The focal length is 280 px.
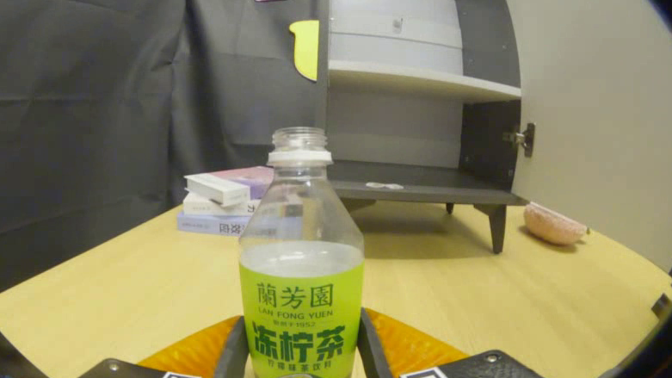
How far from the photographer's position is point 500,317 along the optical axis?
271 mm

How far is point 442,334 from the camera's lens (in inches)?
9.94

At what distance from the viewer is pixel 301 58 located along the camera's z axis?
91.0 cm

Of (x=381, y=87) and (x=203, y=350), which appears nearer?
(x=203, y=350)

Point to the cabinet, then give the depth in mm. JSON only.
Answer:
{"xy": [408, 48], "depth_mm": 595}

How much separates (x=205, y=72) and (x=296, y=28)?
409 mm

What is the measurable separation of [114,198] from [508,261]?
3.456ft

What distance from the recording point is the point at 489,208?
431mm

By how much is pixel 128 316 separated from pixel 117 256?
0.560 ft

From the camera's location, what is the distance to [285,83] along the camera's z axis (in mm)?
923

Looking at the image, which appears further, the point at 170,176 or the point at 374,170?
the point at 170,176

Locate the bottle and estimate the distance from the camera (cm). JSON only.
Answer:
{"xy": [301, 289], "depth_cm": 10.3}

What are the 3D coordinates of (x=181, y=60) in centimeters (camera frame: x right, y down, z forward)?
(-60.7, -58.9, 86.9)

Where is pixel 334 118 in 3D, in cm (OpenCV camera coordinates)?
(-0.1, -17.9, 59.8)

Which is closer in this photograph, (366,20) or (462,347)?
(462,347)

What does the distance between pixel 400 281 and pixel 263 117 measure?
2.627 ft

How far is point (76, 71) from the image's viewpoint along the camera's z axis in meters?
0.443

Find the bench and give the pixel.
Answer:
(520, 298)

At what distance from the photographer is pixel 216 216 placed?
0.492m

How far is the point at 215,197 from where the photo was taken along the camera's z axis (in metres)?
0.484
